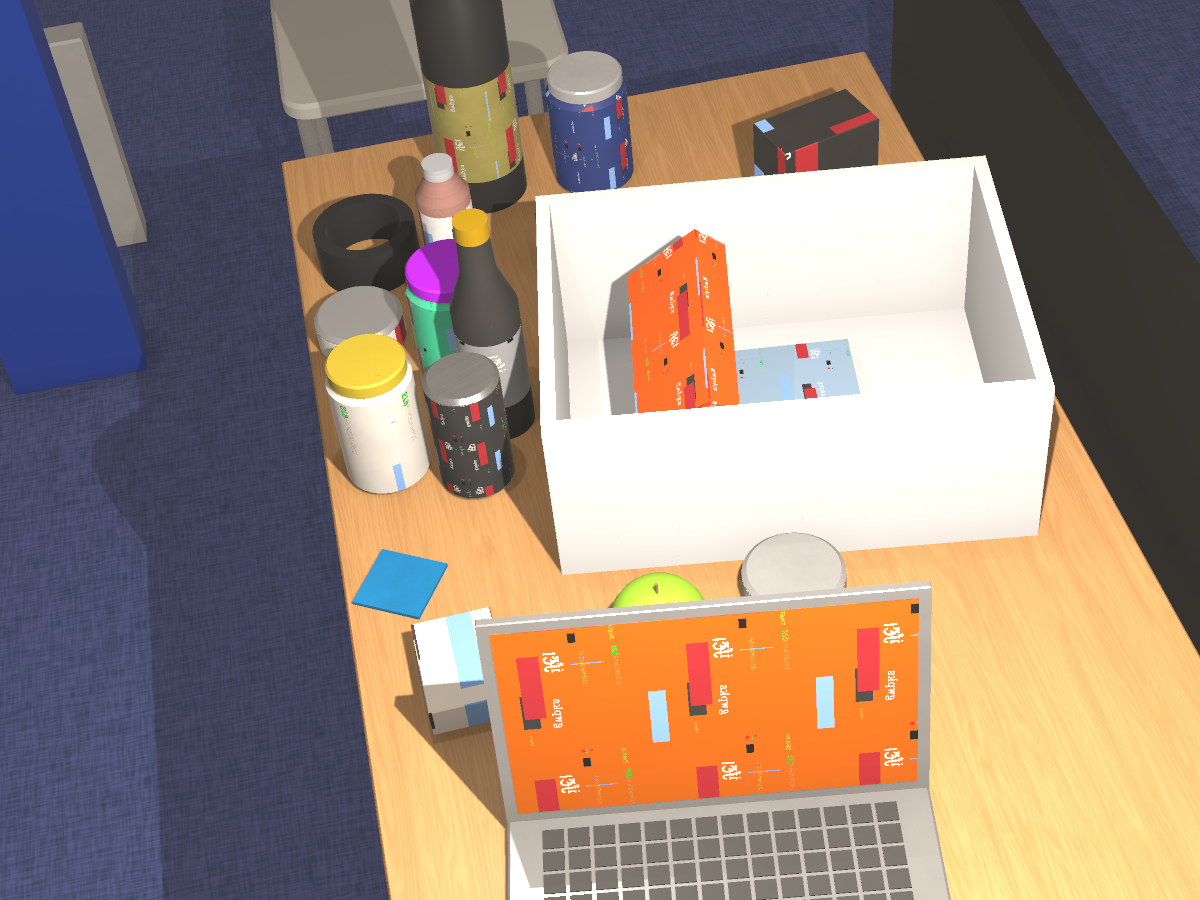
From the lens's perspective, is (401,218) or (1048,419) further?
(401,218)

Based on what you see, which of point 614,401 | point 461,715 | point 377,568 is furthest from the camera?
point 614,401

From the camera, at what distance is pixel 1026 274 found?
1831 millimetres

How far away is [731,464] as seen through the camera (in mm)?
1522

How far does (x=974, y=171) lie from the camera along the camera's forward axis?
5.509 feet

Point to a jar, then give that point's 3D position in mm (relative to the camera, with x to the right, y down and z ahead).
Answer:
(589, 122), at (-10, -326, 1896)

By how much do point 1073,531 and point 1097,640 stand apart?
0.117m

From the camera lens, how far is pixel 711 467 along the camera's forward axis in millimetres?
1524

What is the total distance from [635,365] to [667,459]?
0.403ft

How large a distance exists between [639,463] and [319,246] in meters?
0.513

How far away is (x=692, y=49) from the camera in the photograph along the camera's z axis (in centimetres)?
367.3

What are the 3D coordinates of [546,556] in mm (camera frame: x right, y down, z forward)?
(-46, 91, 1625)

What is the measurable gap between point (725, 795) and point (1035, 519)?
1.224 feet

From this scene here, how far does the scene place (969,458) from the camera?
1.527 m

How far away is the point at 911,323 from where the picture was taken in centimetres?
178.8

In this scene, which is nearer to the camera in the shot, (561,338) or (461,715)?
(461,715)

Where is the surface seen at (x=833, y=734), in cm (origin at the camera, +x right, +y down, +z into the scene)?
(16.9, 20.6, 138.3)

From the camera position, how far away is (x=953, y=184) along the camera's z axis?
1.693 meters
